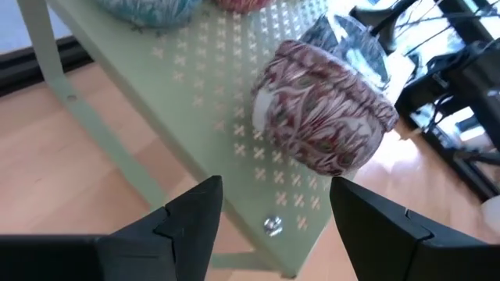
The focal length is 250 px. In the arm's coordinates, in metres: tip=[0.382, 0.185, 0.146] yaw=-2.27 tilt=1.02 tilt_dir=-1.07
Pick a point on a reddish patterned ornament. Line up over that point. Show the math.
Reddish patterned ornament: pixel (324, 117)
Spot straight below the gripper: (261, 195)
Offset right in the image ≈ 0.005 m
Offset up in the image ≈ 0.021 m
Image right, in the arm's axes = (cos(yaw), sin(yaw)) = (cos(-2.27), sin(-2.27)) = (-0.644, -0.765)
Image up, in the arm's axes = (-sin(yaw), cos(yaw)) = (0.765, -0.644)
Move = offset right · image right + offset up · image up = 0.005 · (-0.644, -0.765) + 0.021 · (0.765, -0.644) = (0.013, -0.017) m
Goal = tip + move = (0.382, 0.185) + (0.013, -0.017) = (0.395, 0.168) m
Length of the move = √(0.013² + (-0.017)²) = 0.021 m
Lined up already (within 0.02 m)? 0.021 ≥ 0.02, so no
